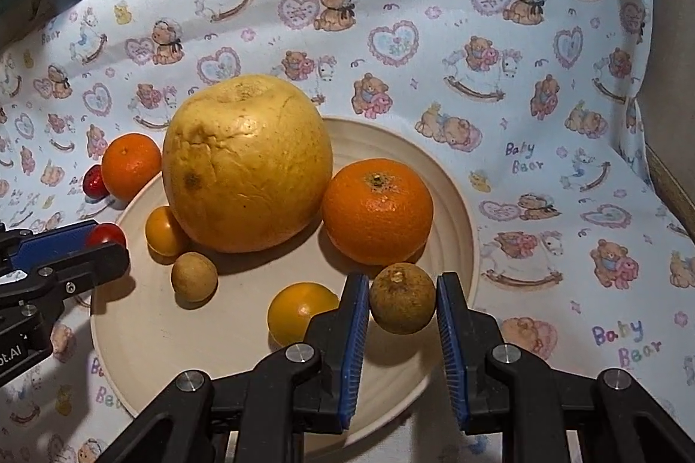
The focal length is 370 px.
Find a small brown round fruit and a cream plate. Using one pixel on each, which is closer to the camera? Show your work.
Small brown round fruit: pixel (403, 291), depth ≈ 11.3 cm
Cream plate: pixel (148, 339), depth ≈ 13.4 cm
Comparison: 11.3 < 13.4
Closer to the camera: small brown round fruit
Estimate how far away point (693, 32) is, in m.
0.171
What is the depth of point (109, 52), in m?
0.205
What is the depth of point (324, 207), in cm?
16.0
